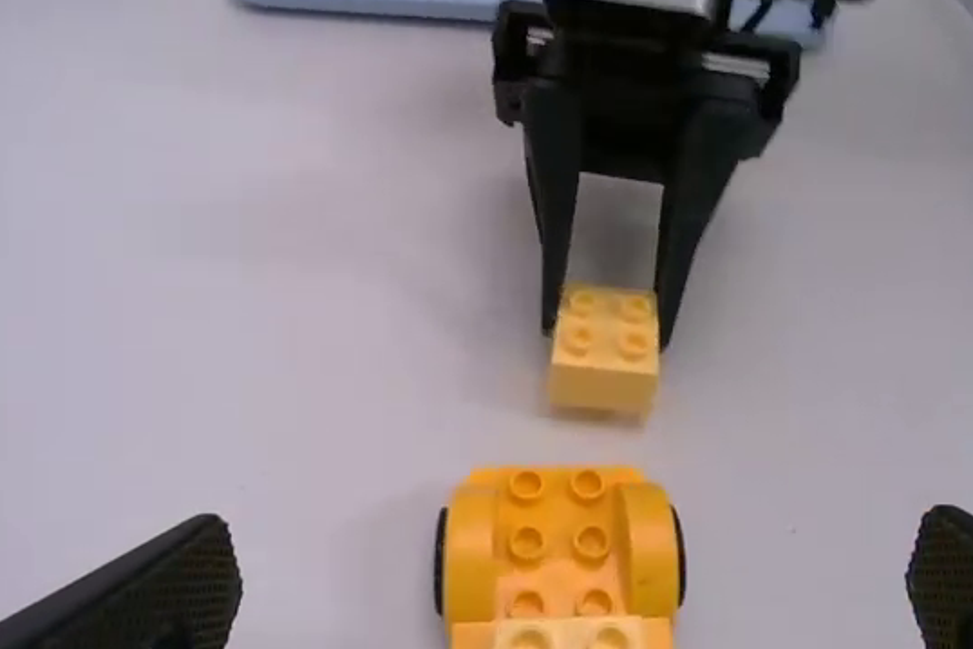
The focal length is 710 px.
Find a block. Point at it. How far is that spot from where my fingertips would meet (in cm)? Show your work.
Where the fingertips would meet: at (576, 550), depth ≈ 9.5 cm
Block: at (603, 364), depth ≈ 21.2 cm
Forward = object depth - fingertip depth = 21.2 - 9.5 = 11.7 cm
Right of the fingertips ≈ 0.9 cm
Down from the fingertips ≈ -1.4 cm
Straight-line distance = √(forward² + right² + down²) = √(11.7² + 0.9² + (-1.4)²) = 11.8 cm
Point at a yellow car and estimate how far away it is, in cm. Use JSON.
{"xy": [559, 568], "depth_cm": 17.2}
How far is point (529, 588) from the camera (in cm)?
16.5
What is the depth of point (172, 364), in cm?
23.5
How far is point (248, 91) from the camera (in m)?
0.36
